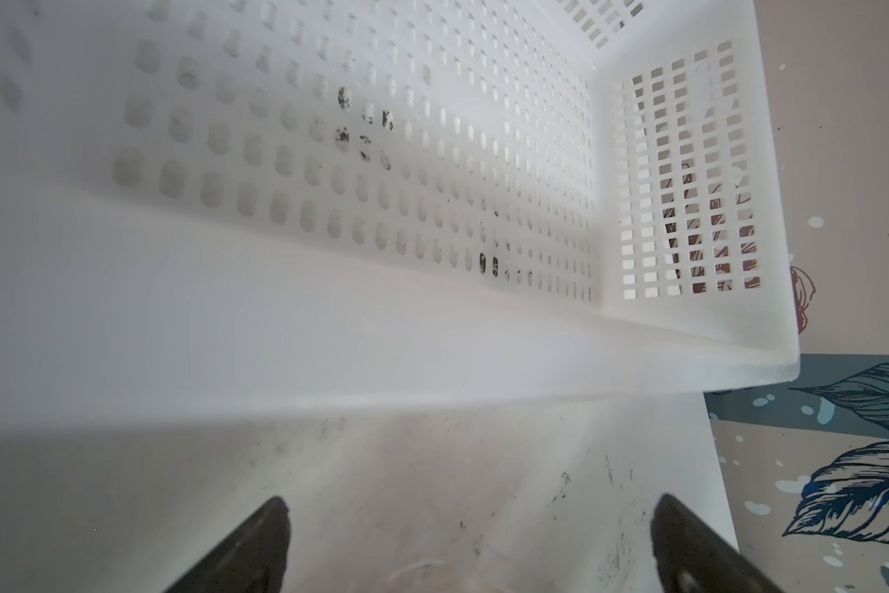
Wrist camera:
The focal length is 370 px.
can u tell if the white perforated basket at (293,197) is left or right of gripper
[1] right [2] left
[2] left
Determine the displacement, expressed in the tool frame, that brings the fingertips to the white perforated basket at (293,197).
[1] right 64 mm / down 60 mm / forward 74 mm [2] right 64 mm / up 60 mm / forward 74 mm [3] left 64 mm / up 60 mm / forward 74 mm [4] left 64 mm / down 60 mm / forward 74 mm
[3] left 64 mm / up 60 mm / forward 74 mm
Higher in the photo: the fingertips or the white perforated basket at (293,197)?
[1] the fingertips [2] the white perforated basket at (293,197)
[2] the white perforated basket at (293,197)
